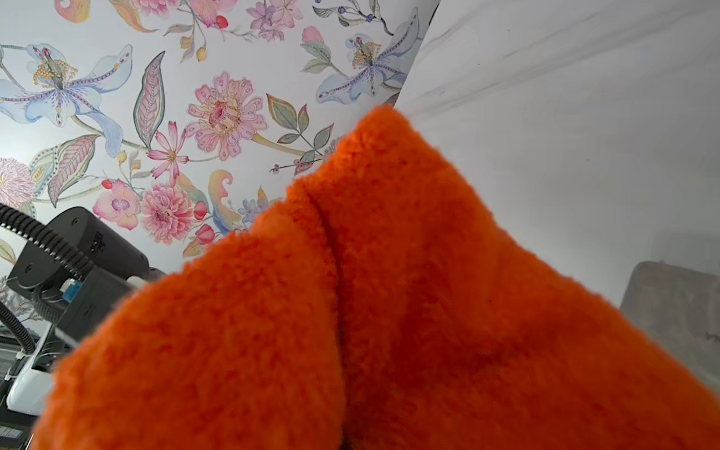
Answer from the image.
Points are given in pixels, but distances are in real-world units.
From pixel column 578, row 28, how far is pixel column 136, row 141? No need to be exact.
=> 67 cm
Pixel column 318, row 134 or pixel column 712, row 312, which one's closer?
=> pixel column 712, row 312
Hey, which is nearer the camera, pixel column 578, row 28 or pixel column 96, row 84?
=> pixel column 578, row 28
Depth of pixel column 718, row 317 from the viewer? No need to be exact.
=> 26 cm
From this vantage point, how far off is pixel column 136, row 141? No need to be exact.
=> 62 cm
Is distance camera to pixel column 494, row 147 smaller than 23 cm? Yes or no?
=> no
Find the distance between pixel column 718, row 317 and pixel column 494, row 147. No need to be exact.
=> 26 cm
